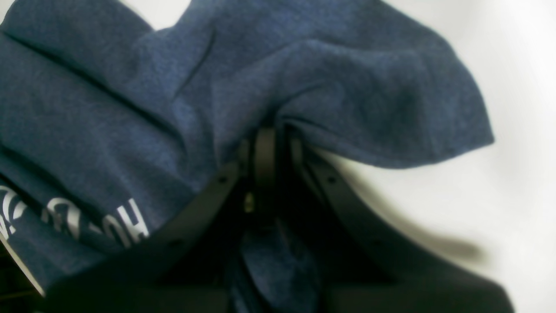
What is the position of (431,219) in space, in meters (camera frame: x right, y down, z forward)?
(0.063, 0.026, 0.098)

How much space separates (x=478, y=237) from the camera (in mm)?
92

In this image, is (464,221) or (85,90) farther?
(85,90)

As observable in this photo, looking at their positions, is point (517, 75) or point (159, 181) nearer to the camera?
point (517, 75)

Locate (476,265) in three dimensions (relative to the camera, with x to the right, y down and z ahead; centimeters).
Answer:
(7.9, 4.3, 9.4)

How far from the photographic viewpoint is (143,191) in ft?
0.428

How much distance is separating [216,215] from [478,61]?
0.107 metres

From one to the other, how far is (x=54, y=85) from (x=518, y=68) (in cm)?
24.0

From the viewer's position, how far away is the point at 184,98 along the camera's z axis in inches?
4.88

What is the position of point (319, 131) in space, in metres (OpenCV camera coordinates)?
(0.018, -0.011, 0.104)

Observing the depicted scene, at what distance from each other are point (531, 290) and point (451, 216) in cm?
3.7

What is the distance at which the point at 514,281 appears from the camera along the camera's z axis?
89 mm

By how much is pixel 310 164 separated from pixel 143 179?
0.097 metres

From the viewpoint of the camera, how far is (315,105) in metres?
0.103

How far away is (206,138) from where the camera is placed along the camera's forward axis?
0.123 metres

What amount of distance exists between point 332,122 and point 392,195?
0.041m

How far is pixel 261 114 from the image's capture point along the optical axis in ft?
0.363

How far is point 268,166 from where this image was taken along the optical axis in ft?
0.311

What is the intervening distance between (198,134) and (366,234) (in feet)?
0.309

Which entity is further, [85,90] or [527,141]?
[85,90]

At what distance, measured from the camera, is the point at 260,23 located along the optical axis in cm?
10.8
